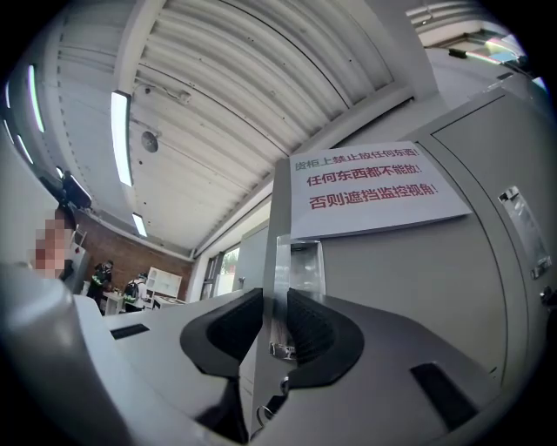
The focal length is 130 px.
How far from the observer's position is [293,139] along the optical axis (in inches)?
45.06

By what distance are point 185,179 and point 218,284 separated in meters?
2.199

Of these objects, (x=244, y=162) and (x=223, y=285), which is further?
(x=223, y=285)

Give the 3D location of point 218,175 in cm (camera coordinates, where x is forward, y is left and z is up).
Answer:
(153.0, 72.1, 61.6)

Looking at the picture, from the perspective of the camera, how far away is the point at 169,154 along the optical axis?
122.0cm

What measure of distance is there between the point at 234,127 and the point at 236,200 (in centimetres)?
106.2

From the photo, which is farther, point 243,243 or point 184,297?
point 184,297

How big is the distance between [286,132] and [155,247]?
4.810 m

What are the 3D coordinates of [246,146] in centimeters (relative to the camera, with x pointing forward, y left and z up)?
(121.6, 29.9, 79.4)

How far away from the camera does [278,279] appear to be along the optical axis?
0.110m

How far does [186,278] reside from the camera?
369.9 cm

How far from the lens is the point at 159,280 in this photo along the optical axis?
3.077m

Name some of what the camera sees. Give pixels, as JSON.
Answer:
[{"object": "clear handle", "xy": [300, 271]}]

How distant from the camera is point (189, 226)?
104.98 inches

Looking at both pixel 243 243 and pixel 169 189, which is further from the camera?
pixel 169 189

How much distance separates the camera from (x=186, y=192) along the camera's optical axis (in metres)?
1.792

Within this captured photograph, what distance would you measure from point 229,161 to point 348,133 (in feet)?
4.015

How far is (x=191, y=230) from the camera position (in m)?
2.851
